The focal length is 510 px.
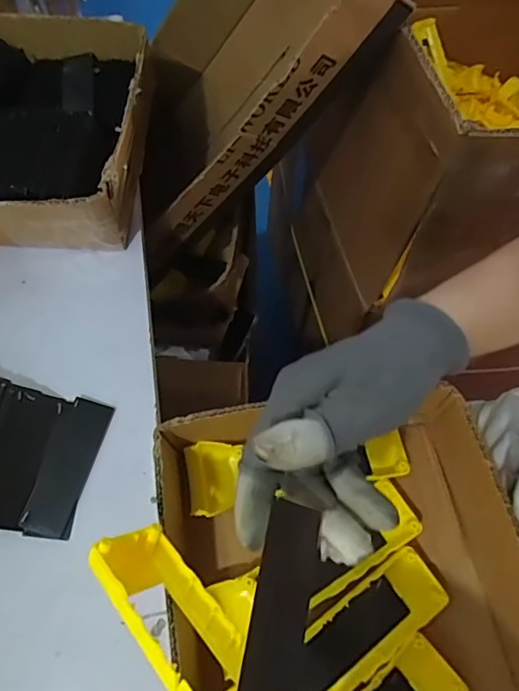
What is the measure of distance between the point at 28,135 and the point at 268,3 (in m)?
0.271

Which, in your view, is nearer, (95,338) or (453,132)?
(453,132)

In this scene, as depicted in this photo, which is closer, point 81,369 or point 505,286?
point 505,286

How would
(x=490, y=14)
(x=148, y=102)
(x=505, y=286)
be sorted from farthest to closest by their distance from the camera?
(x=490, y=14) > (x=148, y=102) > (x=505, y=286)

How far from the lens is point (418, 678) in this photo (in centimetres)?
35.8

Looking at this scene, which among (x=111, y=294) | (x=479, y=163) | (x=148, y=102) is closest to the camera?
(x=479, y=163)

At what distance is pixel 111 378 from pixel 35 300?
0.097 meters

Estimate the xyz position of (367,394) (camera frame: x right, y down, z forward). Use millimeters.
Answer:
(49, 21, 243)

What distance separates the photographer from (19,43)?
1.538 feet

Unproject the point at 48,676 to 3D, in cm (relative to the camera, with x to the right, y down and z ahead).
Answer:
(-12.8, 19.8, 32.2)

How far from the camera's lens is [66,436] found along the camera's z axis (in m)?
0.371

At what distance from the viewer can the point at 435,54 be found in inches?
33.65

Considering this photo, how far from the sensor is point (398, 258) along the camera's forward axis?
0.491 m

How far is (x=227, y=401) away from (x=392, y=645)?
403mm

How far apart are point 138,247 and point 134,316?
0.226 feet

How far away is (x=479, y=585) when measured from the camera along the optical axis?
0.378 m

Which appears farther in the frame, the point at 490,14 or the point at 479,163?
the point at 490,14

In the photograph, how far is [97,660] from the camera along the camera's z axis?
32.9 centimetres

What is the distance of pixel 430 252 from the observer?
1.549 feet

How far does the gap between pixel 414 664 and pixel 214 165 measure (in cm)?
40.5

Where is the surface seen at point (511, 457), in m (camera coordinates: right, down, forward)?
(0.186, 0.080, 0.399)

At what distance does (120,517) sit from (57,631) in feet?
0.241

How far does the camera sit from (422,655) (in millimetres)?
355
